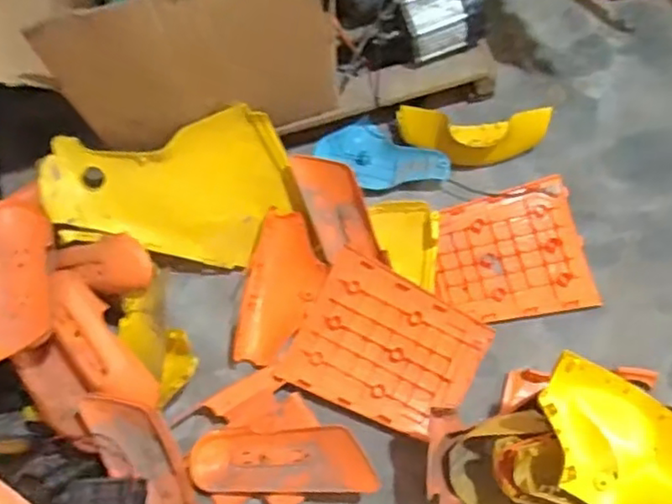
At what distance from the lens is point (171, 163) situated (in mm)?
1193

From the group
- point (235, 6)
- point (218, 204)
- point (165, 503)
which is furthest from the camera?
point (218, 204)

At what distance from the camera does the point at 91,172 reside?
116.9 cm

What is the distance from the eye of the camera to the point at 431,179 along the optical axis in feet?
4.205

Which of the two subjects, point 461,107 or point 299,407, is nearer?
point 299,407

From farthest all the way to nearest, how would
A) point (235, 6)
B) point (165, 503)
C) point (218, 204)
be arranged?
point (218, 204), point (165, 503), point (235, 6)

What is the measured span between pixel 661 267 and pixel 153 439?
979 mm

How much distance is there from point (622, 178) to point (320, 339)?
2.198 ft

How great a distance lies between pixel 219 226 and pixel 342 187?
247 mm

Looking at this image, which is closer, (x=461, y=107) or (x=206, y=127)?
(x=206, y=127)

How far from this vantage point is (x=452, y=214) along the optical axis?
49.21 inches

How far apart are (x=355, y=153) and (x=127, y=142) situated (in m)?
0.441

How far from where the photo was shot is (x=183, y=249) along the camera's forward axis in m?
1.233

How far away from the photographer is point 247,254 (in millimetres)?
1248

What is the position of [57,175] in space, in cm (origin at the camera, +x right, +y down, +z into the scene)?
(-48.3, -13.2, 114.3)

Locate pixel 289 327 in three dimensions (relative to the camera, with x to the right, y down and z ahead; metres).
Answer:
(-0.087, 0.144, 1.216)

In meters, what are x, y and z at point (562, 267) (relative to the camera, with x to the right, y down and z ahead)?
(0.432, 0.029, 1.196)

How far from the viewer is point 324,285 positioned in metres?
1.202

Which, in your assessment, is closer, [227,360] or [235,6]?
[235,6]

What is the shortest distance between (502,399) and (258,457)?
44.6cm

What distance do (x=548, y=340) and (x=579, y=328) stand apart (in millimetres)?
63

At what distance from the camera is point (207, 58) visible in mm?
1056

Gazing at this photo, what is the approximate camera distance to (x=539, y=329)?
3.812ft
